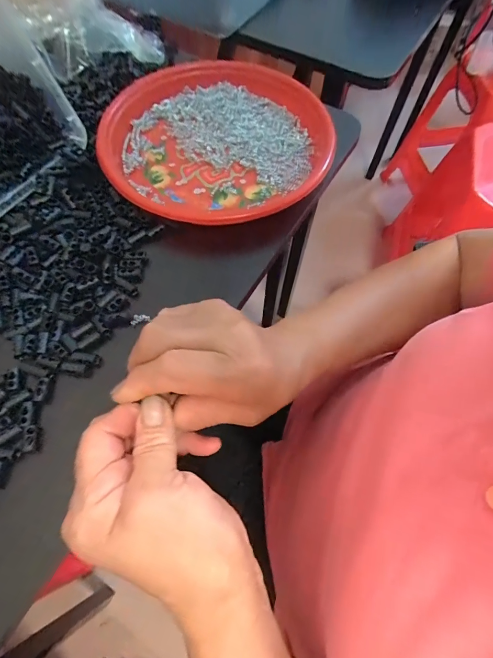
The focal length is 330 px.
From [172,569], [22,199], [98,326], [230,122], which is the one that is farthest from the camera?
[230,122]

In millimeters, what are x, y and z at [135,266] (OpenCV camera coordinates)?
(-99, -56, 301)

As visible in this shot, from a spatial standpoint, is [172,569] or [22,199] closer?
[172,569]

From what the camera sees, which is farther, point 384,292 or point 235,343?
point 384,292

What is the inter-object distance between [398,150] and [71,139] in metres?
1.466

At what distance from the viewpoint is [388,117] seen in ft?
3.880

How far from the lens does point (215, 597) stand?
0.509ft

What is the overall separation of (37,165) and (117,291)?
0.486 feet

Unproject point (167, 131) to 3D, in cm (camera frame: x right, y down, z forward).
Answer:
(-8.9, -22.1, 37.6)

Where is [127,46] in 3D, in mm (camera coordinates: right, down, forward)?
(-140, -333, 395)

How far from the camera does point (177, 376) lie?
17.8cm

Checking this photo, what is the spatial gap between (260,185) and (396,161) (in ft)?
4.452

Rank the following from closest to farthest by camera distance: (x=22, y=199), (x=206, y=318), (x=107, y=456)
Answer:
(x=107, y=456) → (x=206, y=318) → (x=22, y=199)

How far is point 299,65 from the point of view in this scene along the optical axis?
476 millimetres

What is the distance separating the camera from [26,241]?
29.3cm

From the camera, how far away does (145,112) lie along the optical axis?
383mm

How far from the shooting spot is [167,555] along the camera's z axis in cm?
15.1

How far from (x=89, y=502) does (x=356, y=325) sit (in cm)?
23.3

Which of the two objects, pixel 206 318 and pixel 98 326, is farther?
pixel 98 326

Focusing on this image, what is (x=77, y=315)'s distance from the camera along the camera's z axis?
27.4cm

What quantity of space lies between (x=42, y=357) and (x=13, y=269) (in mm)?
87

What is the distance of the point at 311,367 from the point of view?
237 mm

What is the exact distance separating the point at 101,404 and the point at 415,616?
0.243 meters
